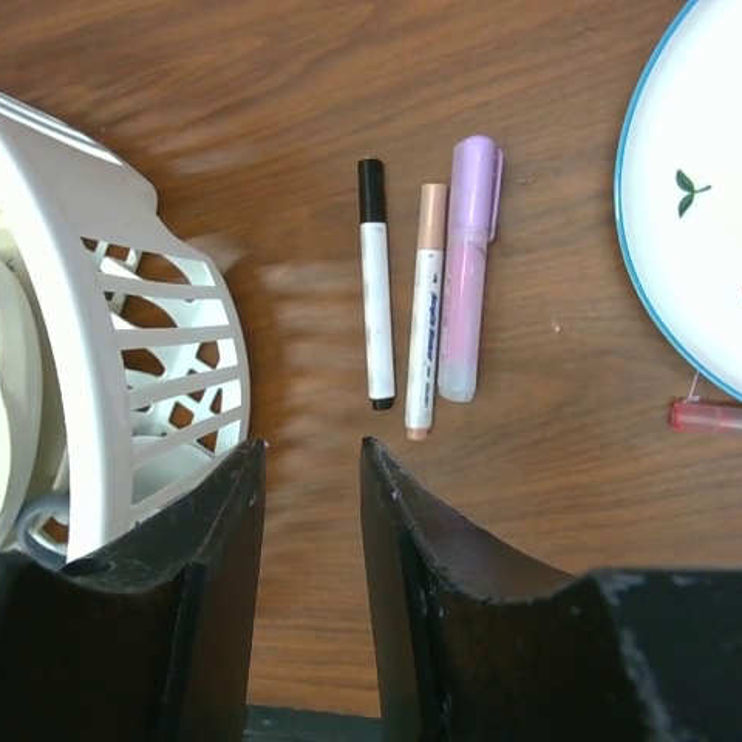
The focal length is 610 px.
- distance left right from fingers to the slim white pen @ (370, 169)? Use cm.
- Right 2.7 cm.
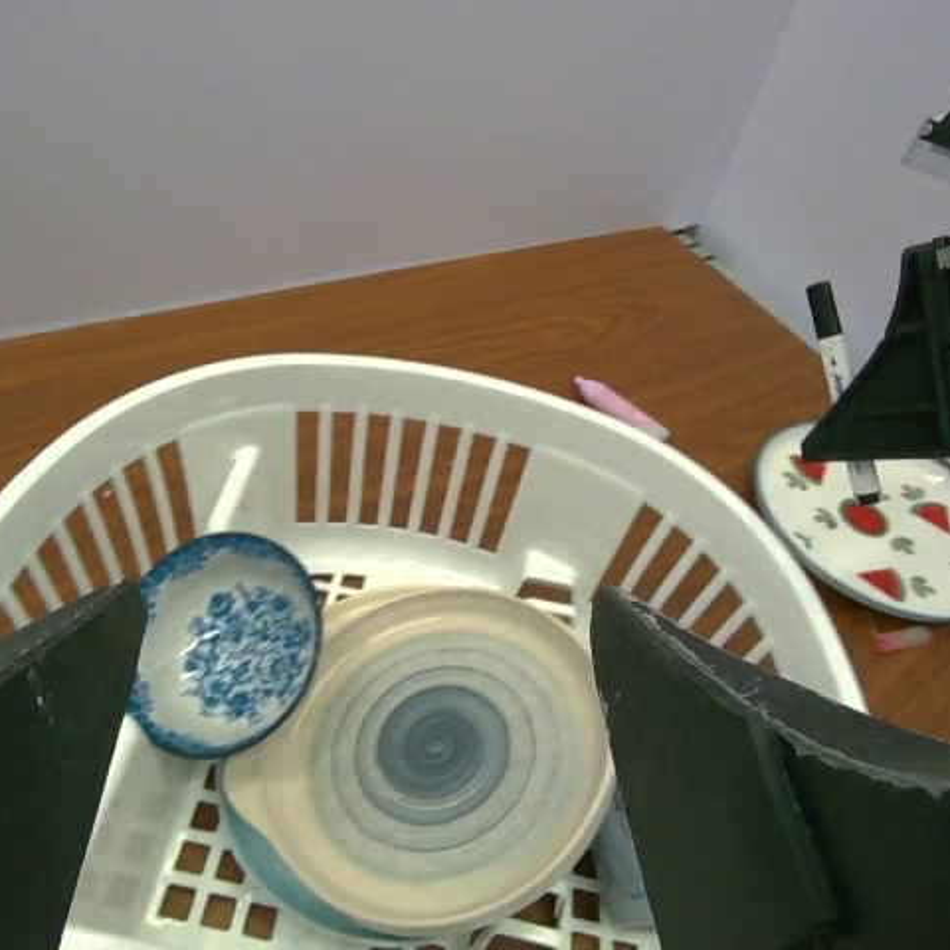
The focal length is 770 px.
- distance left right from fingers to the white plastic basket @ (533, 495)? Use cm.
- Right 9.0 cm.
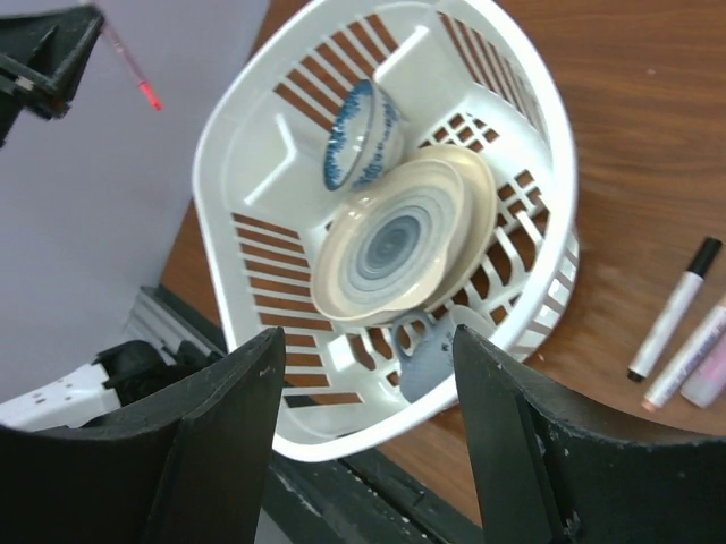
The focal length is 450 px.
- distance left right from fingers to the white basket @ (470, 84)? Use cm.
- Right 10.3 cm.
